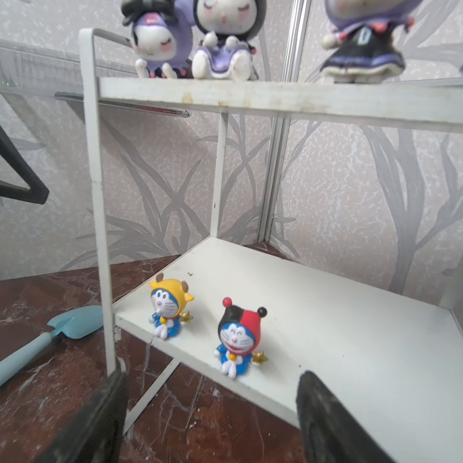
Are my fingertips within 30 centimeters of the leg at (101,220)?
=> Yep
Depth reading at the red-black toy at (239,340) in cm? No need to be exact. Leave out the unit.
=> 17
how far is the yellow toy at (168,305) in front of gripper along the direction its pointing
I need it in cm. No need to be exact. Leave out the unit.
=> 9
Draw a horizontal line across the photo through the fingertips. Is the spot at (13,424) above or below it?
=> Below
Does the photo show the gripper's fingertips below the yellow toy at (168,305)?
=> Yep
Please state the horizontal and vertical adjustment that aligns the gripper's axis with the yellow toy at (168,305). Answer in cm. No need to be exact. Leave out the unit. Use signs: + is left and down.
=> [+3, +5]
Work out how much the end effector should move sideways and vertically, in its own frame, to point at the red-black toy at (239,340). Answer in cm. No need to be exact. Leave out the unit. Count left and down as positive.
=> [-2, +5]
